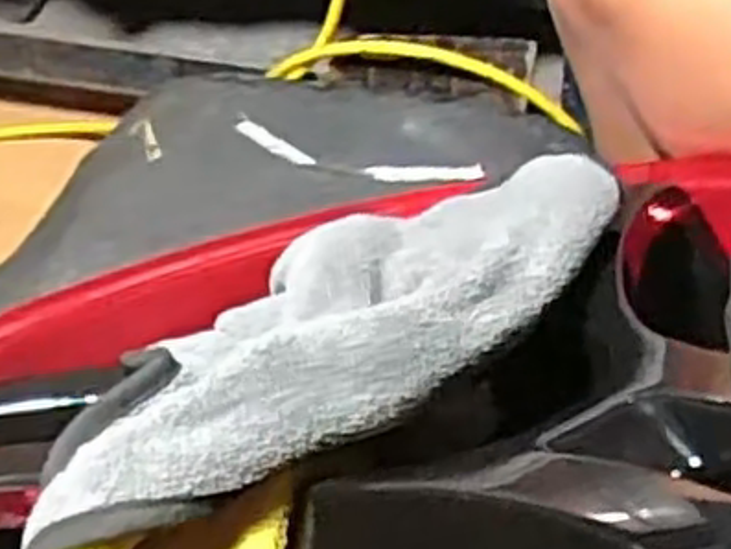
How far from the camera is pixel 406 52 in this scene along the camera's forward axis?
886mm

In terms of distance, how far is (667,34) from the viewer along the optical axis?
1.633ft

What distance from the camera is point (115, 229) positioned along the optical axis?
2.771ft

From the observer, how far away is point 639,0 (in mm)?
494

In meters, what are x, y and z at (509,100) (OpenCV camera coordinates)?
(0.108, -0.130, 0.878)

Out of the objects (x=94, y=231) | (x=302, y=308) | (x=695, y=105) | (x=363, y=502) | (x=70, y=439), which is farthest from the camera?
(x=94, y=231)

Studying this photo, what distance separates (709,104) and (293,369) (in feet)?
0.935

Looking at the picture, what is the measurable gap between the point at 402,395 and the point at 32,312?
26.7 cm

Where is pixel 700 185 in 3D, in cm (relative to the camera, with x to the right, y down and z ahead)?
(15.1, -4.0, 51.9)

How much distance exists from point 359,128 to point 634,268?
17.06 inches

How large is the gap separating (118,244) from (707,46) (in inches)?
18.68

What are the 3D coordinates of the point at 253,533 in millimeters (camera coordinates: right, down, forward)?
(-29, 67, 301)

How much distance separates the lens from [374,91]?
90.1 cm

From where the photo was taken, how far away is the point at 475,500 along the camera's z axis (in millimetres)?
264

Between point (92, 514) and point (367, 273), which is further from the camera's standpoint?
point (367, 273)

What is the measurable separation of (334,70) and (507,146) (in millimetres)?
171

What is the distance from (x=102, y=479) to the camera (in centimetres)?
29.2

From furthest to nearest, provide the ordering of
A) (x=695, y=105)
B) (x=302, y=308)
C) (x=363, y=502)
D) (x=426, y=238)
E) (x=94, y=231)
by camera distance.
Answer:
(x=94, y=231) > (x=695, y=105) > (x=426, y=238) > (x=302, y=308) > (x=363, y=502)

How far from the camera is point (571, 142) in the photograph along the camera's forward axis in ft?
2.749

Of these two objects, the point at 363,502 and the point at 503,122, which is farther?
the point at 503,122

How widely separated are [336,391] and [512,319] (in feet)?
0.246

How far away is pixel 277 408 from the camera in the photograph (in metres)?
0.294

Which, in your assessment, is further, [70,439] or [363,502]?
[70,439]
